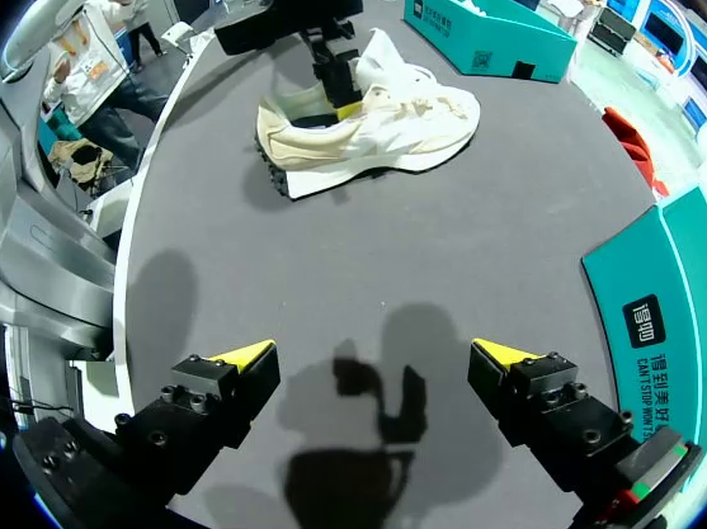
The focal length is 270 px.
### Depth reading at the spot at (245,303)?
27.0cm

### Would you say the spot at (401,335) lies more than 11cm from where the camera is?
Yes

### Is the separation between the spot at (491,118) and the camera under 20cm?
No

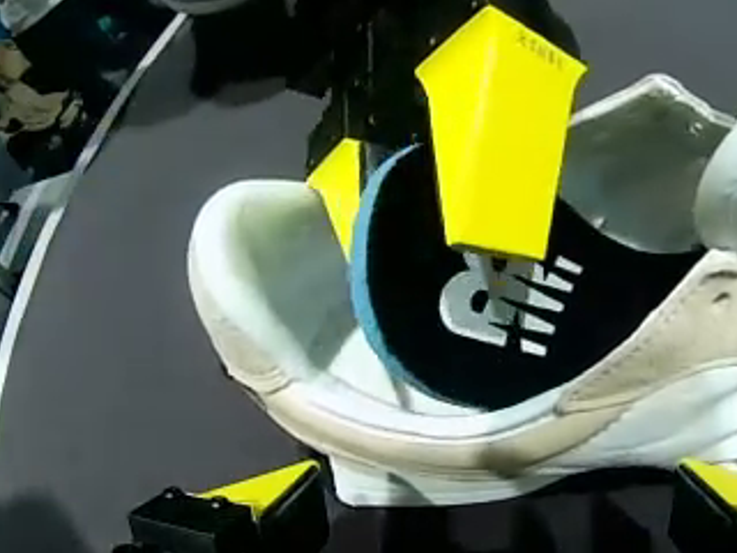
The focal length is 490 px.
### Depth reading at the spot at (286,402)?
11.0cm

### Would you say the spot at (328,132) lies more than 19cm from where the camera is?
No

### Is the separation between the spot at (245,524) and the camera under 10cm?
Yes

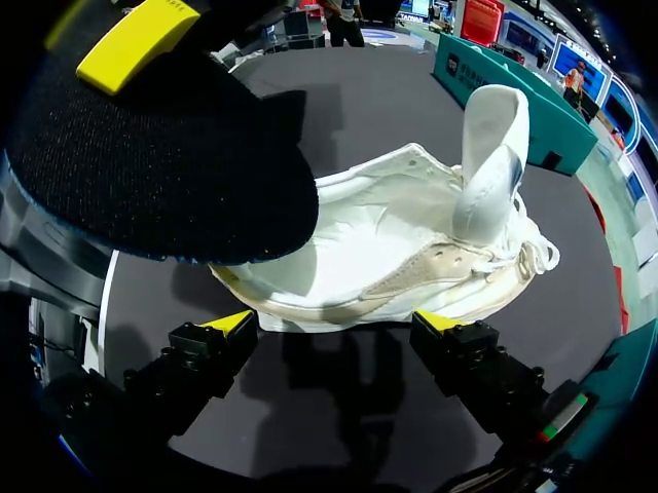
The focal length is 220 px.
### Depth reading at the spot at (361,331)?
17.0cm

### Would you say the spot at (469,333) lies more than 10cm from where the camera is?
No

### Is the separation between the spot at (446,162) and the camera under 20cm?
No

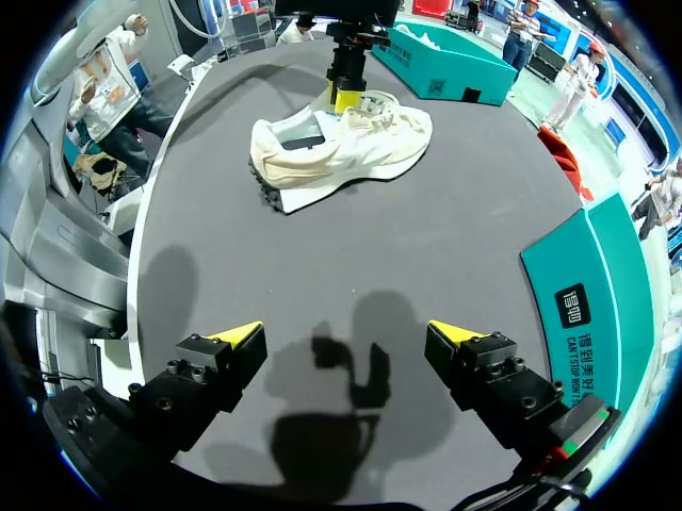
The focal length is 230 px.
### Depth reading at the spot at (340,340)?
23.6cm

### Would you say the spot at (157,185) lies more than 20cm from where the camera is?
Yes

### Is the separation between the spot at (201,100) and the camera under 20cm?
No

